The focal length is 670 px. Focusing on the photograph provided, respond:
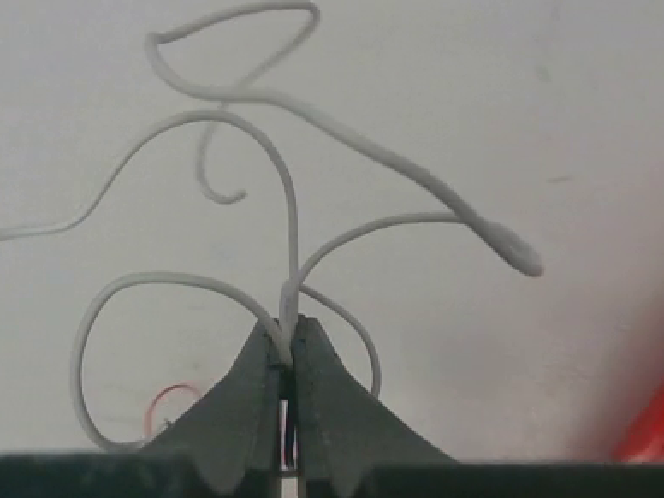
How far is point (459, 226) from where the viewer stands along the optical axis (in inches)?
16.05

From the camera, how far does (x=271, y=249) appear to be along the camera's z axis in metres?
0.426

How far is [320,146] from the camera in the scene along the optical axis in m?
0.436

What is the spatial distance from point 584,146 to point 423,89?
4.09 inches

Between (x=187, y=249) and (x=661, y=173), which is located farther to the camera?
(x=187, y=249)

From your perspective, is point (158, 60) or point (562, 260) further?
point (158, 60)

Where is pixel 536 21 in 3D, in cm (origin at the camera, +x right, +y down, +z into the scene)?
(12.9, -14.4, 43.0)

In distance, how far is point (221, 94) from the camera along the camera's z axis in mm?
455

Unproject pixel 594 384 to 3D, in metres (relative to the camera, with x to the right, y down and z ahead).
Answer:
(0.144, 0.074, 0.374)

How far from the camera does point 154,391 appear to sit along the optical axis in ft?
1.371

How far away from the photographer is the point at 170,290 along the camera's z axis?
43.2 cm

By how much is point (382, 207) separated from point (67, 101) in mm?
249

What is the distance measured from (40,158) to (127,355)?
163 mm

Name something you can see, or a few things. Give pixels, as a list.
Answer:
- whitish cable [260,108]

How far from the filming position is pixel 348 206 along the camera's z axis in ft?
1.390

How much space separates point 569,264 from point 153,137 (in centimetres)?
28.3

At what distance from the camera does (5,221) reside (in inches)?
18.39
